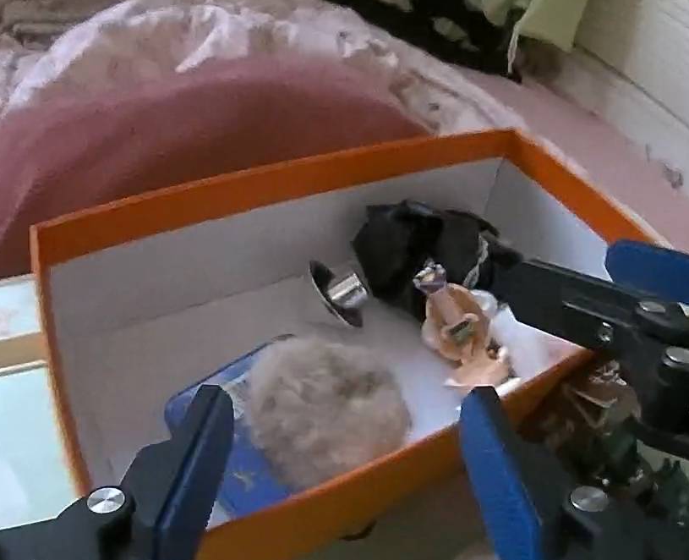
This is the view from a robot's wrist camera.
Could you check if the point at [177, 381] is closer to the camera than 15 cm? (yes/no)
=> no
Which of the two, the blue book seen at [254, 462] or the point at [275, 333], is further from the camera?
=> point at [275, 333]
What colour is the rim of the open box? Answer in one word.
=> Orange
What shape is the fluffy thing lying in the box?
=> It is roundish, like a ball.
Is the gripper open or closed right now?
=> It's open.
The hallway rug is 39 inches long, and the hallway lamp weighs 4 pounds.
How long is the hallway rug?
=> 39 inches
Given the point at [293, 242] and the fluffy ball seen at [325, 398], return the one farther from the camera.
=> point at [293, 242]
Along the viewing direction, how far away is the spot seen at [461, 331] in centimetres? Digits only.
=> 22.0
